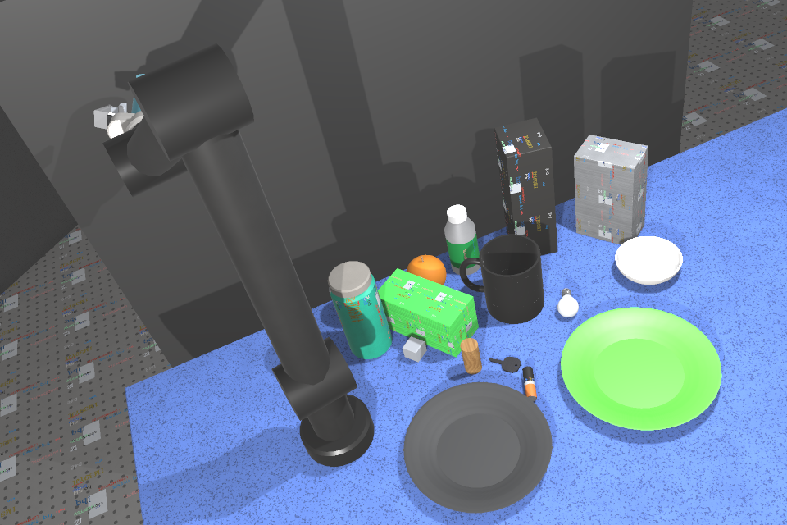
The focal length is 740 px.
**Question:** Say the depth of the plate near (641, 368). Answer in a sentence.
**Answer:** Looking through the camera, the plate near (641, 368) is about 39.3 inches away.

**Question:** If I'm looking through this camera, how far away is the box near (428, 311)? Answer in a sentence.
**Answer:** Looking through the camera, the box near (428, 311) is about 41.6 inches away.

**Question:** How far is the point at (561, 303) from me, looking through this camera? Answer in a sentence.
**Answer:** The point at (561, 303) appears at a camera distance of 42.4 inches.

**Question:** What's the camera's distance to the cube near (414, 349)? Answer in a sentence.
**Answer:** Relative to the camera, the cube near (414, 349) sits at a depth of 42.2 inches.

